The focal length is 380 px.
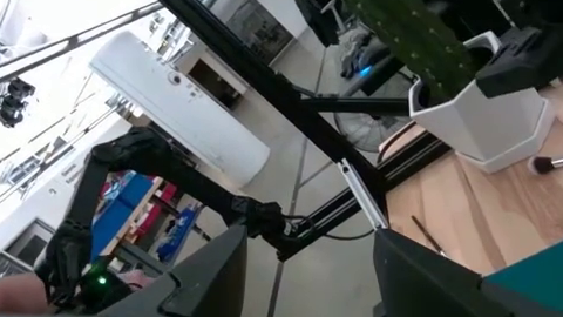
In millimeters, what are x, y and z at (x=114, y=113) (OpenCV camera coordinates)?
(-2227, -597, 5057)

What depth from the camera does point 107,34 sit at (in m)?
4.199

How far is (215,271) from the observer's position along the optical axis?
75 millimetres

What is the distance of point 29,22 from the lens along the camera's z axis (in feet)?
11.831

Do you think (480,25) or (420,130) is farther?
(480,25)

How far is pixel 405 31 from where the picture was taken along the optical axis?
0.474 m

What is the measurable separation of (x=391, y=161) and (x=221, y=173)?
4.067 metres

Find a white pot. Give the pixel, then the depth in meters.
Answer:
(481, 117), 0.478 meters

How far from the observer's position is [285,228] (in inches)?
33.21

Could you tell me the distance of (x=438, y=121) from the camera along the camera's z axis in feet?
1.653

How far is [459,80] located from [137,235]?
12.317 ft

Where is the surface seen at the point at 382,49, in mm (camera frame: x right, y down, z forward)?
(281, -300, 1076)

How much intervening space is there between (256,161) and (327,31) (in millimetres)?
1738

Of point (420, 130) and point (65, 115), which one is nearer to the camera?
point (420, 130)

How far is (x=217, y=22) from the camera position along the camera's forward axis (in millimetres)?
607

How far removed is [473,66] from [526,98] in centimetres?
7.8

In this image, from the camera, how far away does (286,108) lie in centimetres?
65.0

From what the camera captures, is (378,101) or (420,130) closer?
(378,101)
